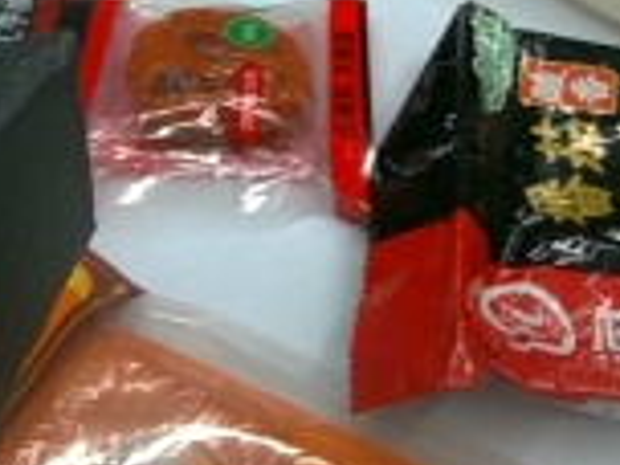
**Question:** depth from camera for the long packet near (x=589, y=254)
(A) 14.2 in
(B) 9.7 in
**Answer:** (B) 9.7 in

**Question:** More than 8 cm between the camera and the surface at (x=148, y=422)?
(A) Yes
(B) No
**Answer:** (A) Yes

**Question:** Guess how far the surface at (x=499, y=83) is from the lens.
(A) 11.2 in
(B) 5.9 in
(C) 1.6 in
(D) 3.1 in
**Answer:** (A) 11.2 in

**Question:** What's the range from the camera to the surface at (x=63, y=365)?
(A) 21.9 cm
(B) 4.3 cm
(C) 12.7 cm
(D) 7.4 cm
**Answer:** (A) 21.9 cm

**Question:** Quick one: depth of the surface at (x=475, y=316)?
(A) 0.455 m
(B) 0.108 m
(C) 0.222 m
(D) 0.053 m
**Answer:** (C) 0.222 m

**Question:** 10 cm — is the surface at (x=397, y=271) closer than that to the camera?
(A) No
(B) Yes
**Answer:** (A) No

